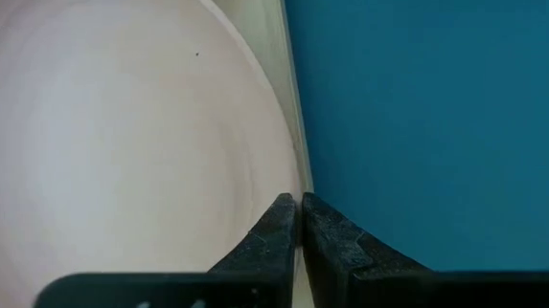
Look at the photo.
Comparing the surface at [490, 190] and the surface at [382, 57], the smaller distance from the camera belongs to the surface at [490, 190].
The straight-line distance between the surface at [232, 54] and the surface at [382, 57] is 4.3 inches.
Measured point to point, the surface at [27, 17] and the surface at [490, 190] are 9.6 inches apart.
